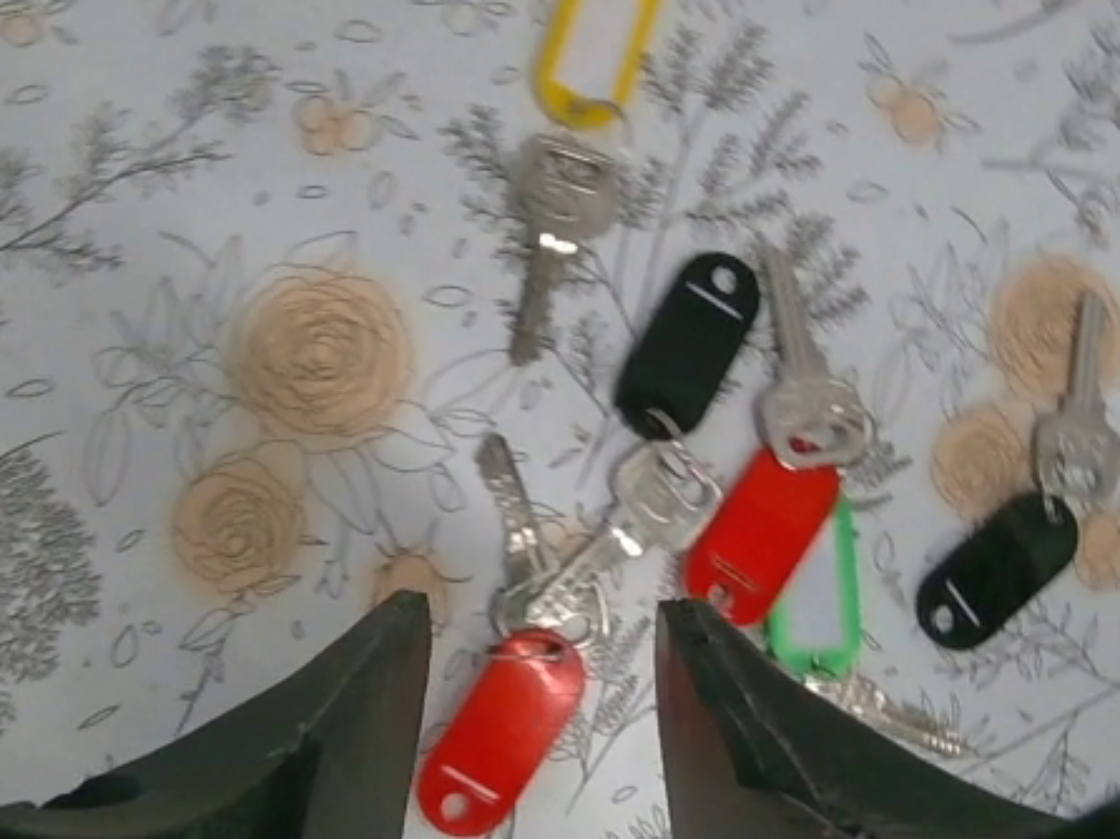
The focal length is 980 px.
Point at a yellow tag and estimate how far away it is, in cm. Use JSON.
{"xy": [596, 36], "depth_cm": 22.7}
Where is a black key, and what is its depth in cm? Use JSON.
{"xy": [1025, 543], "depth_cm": 23.8}
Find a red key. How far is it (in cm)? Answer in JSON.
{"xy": [513, 719], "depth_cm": 21.2}
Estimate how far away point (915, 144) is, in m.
0.243
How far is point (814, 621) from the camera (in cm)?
22.7
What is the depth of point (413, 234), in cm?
21.9
